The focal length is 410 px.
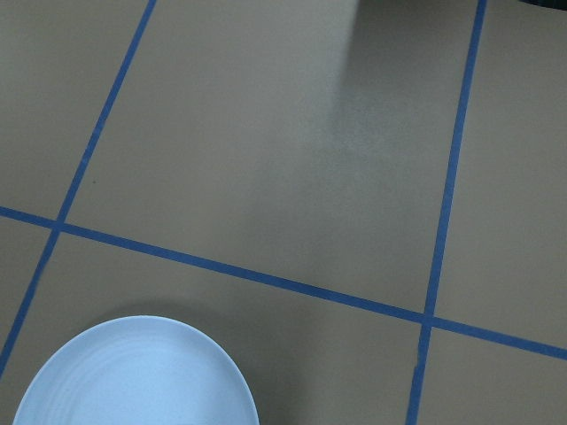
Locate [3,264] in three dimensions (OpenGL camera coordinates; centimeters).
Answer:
(-30.3, -5.7, -43.9)

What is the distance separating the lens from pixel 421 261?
42.5 cm

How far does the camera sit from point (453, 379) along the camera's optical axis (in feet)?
1.294

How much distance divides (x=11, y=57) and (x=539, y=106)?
0.637 m

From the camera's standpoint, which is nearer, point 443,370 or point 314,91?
point 443,370

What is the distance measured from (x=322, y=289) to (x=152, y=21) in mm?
390

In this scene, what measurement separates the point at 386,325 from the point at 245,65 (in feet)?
1.102

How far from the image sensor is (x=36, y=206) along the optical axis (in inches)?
17.92

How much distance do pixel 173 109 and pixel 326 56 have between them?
193mm

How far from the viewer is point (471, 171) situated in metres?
0.449

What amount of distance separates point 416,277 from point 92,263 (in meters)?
0.341

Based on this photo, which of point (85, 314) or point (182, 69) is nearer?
point (85, 314)

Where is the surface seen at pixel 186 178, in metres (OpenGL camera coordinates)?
(-0.110, 0.037, -0.458)

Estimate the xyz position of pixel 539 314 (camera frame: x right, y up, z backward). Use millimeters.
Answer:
(254, -103, -407)

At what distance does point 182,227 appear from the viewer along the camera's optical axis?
443 millimetres

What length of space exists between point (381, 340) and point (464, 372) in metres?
0.084

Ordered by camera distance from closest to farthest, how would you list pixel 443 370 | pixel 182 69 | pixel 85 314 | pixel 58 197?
pixel 443 370 < pixel 85 314 < pixel 58 197 < pixel 182 69

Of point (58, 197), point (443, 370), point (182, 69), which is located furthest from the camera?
point (182, 69)

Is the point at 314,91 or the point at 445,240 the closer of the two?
the point at 445,240

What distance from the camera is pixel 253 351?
408mm

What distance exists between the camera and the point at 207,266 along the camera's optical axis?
43.2cm

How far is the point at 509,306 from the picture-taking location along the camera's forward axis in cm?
41.0

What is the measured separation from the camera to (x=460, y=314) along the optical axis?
0.410m
